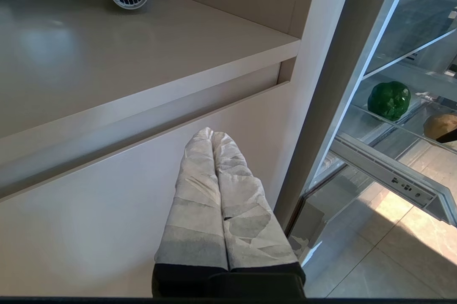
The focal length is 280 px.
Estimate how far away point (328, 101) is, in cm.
39.8
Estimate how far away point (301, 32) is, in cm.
28.5
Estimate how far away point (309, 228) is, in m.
0.556
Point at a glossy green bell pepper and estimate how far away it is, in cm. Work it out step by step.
Position in the image: (389, 100)
Endpoints: (382, 116), (397, 81)
Apparent size = √((397 - 382)² + (116 - 81)²) = 38 px
Actual size ≈ 8.1 cm
Distance from the camera = focal length · actual size / apparent size = 280 · 8.1 / 38 = 59.7 cm
